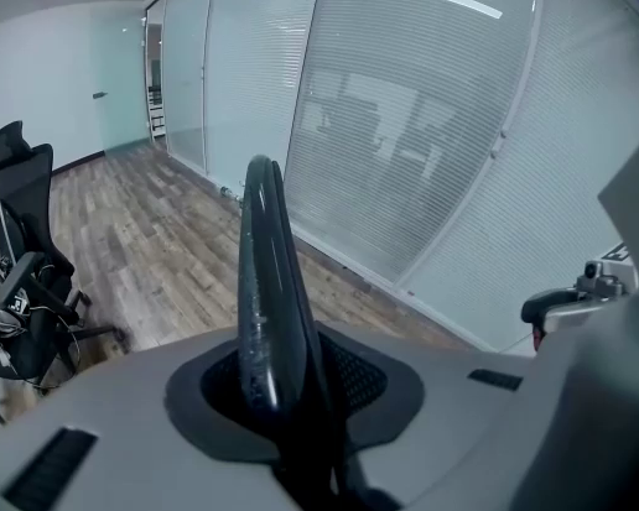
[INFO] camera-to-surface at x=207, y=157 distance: 5.3 feet
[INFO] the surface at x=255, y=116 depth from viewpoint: 3.7 feet
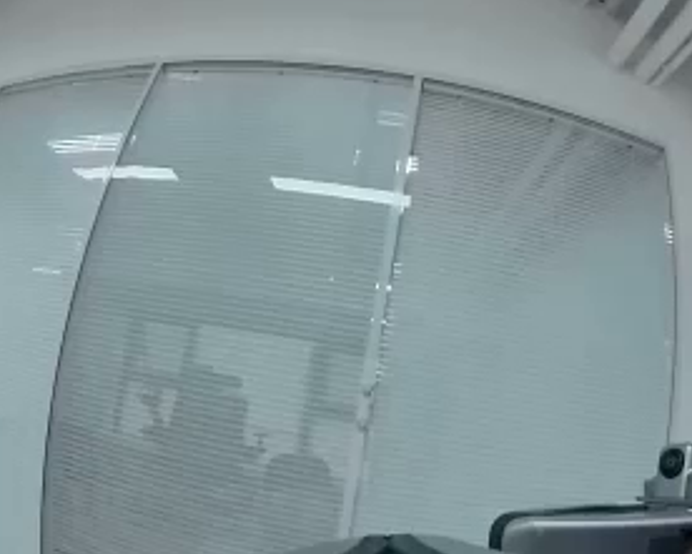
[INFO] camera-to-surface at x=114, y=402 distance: 3.8 feet
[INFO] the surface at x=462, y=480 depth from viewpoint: 3.4 feet
